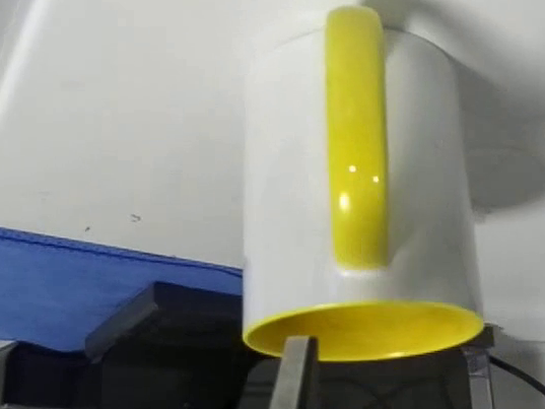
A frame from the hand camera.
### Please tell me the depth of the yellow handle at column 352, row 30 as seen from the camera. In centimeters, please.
The camera is 19.5 centimeters from the yellow handle at column 352, row 30.

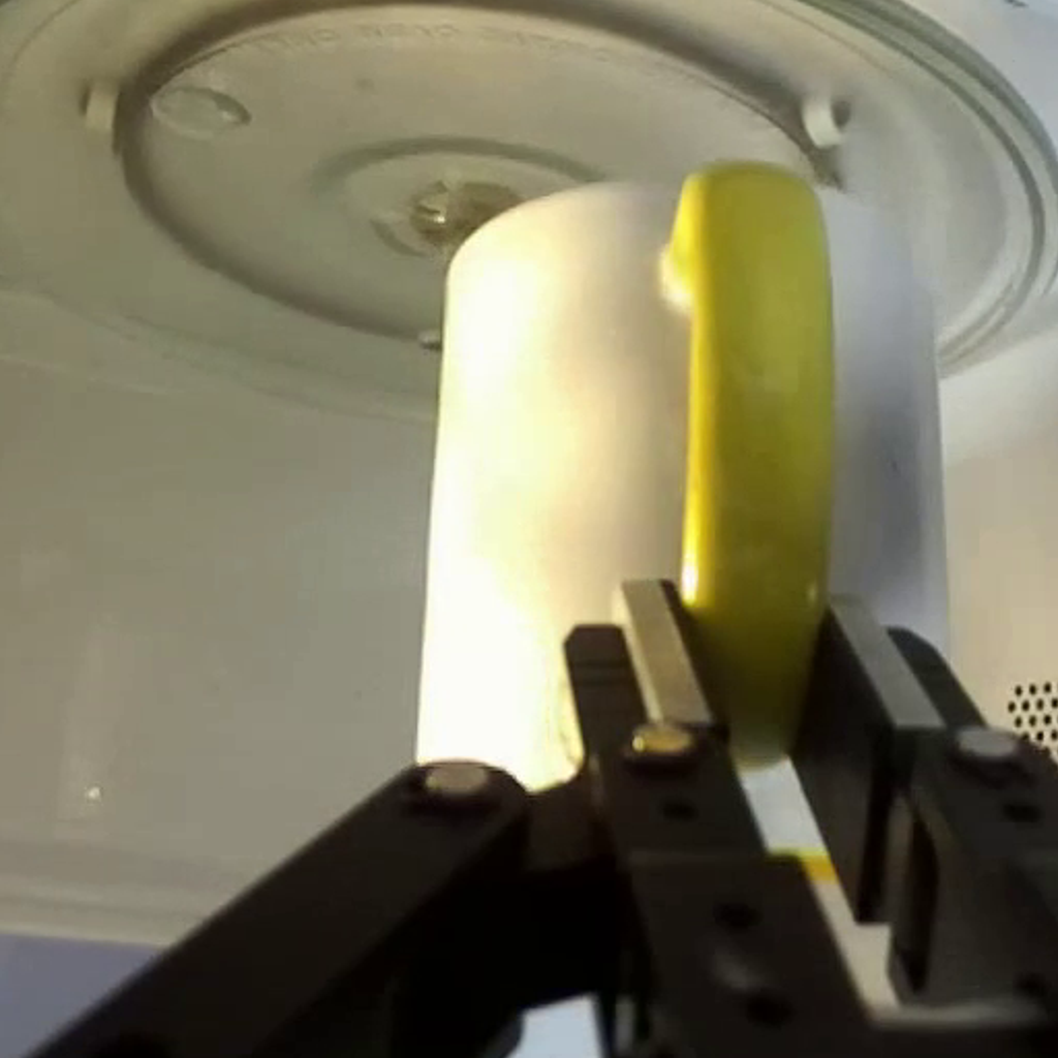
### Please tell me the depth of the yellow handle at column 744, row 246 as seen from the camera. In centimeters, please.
The camera is 16.5 centimeters from the yellow handle at column 744, row 246.

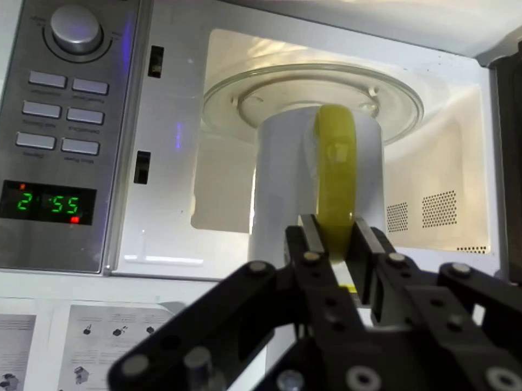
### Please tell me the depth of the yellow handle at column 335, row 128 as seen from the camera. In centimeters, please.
The camera is 16.3 centimeters from the yellow handle at column 335, row 128.

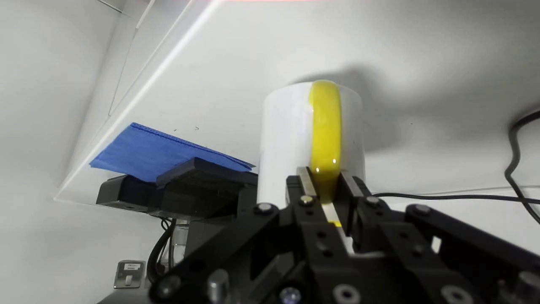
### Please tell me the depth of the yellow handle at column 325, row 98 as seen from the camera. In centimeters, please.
The camera is 16.7 centimeters from the yellow handle at column 325, row 98.

